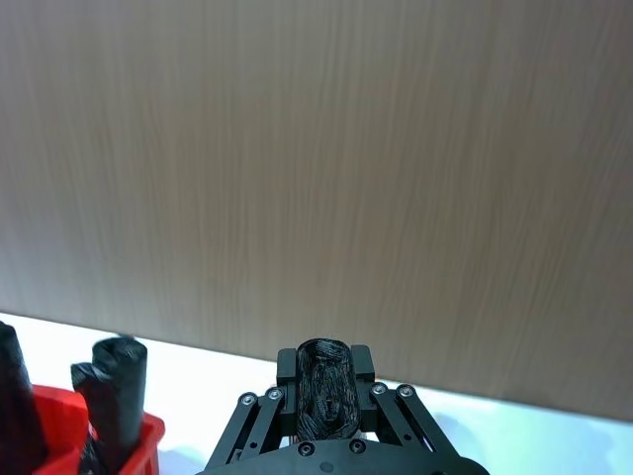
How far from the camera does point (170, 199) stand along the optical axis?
0.487 m

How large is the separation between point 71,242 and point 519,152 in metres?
0.576

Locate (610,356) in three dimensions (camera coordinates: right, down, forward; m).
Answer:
(0.359, 0.144, 0.468)

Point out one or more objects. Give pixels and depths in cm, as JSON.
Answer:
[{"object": "black bottle", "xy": [323, 389], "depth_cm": 13.9}]

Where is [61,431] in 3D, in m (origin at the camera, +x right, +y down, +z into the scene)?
(-0.260, 0.199, 0.397)

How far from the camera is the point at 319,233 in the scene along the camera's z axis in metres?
0.471

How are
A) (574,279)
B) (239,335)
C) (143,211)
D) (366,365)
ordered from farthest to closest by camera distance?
(239,335) → (143,211) → (574,279) → (366,365)

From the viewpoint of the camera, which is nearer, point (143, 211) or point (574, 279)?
point (574, 279)

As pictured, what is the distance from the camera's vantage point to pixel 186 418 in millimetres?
458

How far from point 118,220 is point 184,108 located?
0.182 m

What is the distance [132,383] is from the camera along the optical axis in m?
0.310

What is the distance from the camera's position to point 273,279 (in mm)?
507

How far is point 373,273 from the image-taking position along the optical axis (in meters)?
0.479

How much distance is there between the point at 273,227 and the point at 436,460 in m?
0.389

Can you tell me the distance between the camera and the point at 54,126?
0.475 meters

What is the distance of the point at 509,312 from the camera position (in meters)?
0.468

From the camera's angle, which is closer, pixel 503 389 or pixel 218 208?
pixel 218 208

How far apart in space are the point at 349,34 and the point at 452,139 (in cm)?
14.9
